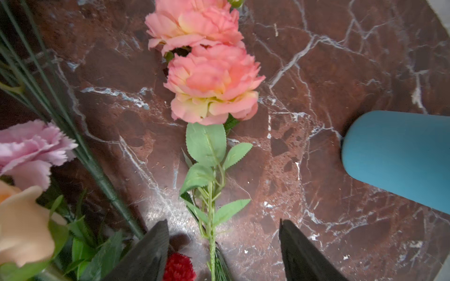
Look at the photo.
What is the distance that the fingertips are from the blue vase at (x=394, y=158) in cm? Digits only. 21.0
